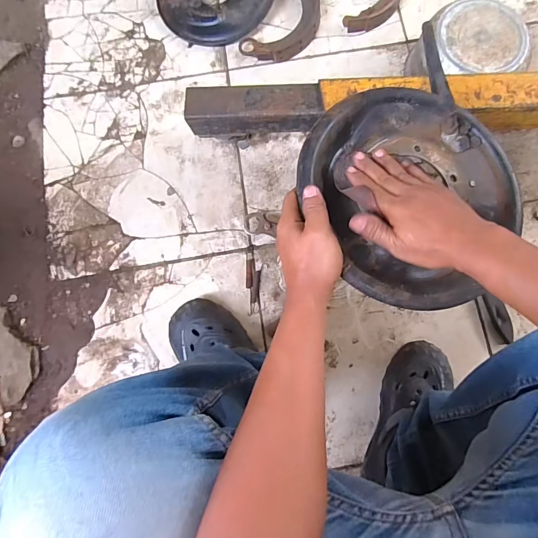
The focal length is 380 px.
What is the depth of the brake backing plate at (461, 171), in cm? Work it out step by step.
Opposite edges: (298, 196), (520, 196)
Actual size ≈ 26.0 cm
Size in pixels = 520 - 298 = 222 px
Depth = focal length × actual size / size in pixels = 380 × 26.0 / 222 = 44.5 cm
